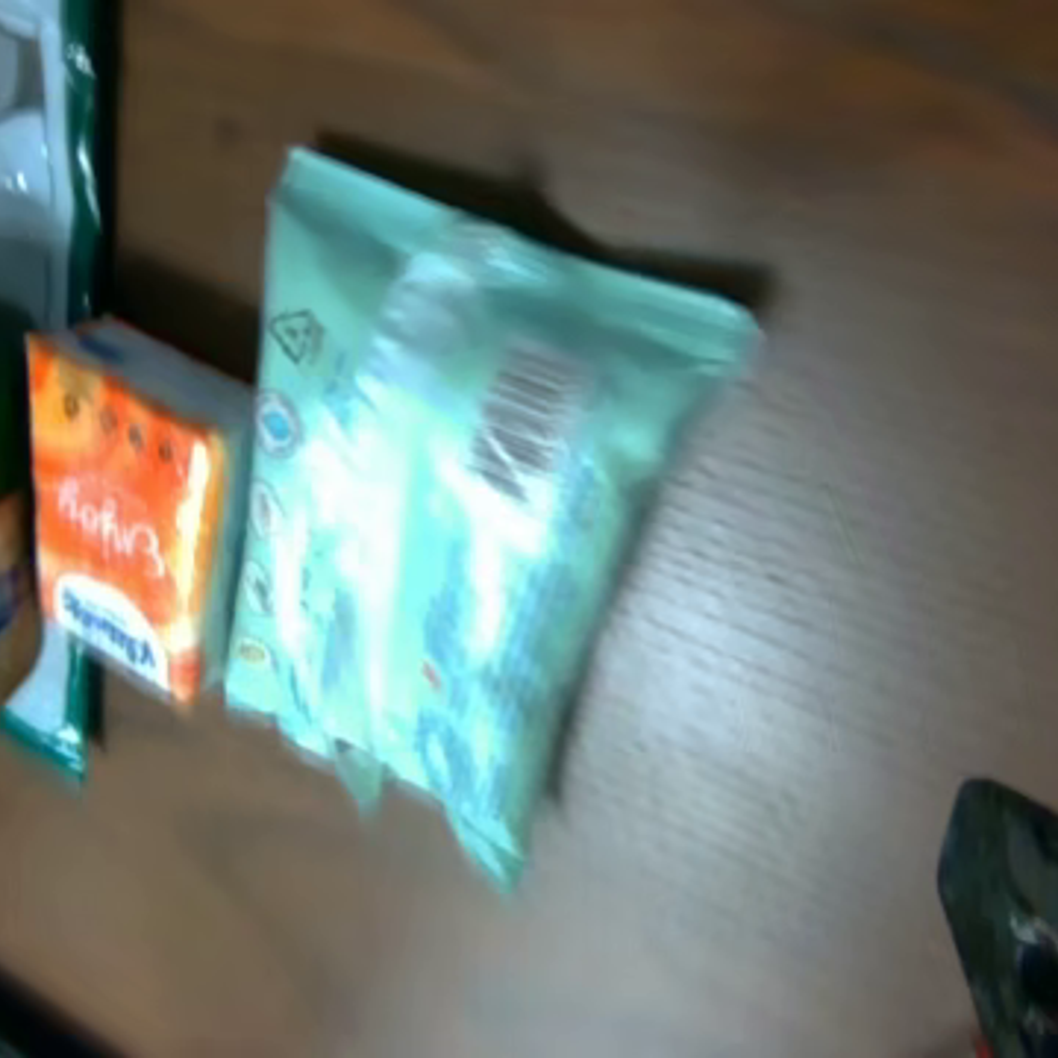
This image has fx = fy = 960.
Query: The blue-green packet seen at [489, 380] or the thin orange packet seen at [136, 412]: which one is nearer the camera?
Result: the blue-green packet
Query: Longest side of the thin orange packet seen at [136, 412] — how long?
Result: 8.1 cm
